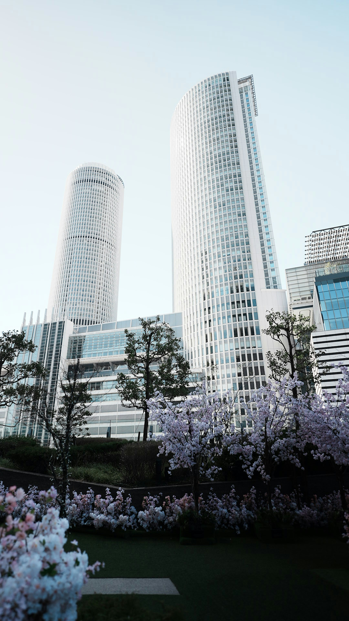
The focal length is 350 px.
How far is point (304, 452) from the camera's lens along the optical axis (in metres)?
17.1

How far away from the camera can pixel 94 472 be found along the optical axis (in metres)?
15.6

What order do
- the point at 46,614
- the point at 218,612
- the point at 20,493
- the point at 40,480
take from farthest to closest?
the point at 40,480, the point at 218,612, the point at 20,493, the point at 46,614

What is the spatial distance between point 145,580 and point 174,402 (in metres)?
65.7

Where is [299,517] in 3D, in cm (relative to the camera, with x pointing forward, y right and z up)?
(1178, 423, -702)

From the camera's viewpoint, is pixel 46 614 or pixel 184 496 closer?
pixel 46 614

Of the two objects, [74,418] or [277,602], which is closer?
[277,602]

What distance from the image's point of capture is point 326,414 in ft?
41.2

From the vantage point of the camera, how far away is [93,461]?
1881 centimetres

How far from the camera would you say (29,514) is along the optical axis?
3334 mm

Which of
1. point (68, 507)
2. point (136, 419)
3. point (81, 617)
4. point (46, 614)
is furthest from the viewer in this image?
point (136, 419)

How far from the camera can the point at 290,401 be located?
565 inches

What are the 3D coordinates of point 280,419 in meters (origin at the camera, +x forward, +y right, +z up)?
(14.14, 4.31, -4.45)

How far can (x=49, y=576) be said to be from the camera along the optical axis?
310cm

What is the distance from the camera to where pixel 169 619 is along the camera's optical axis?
4344 mm

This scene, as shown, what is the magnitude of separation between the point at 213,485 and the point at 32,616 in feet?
40.4

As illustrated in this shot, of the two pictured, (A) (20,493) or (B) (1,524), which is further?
(B) (1,524)

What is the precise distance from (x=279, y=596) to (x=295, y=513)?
6145mm

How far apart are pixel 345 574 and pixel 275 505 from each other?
5.75m

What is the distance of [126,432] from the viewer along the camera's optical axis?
76.4m

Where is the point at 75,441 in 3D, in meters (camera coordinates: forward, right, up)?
(23.72, -6.73, -8.93)

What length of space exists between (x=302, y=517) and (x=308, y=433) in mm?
2841

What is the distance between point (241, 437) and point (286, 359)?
7.56 m
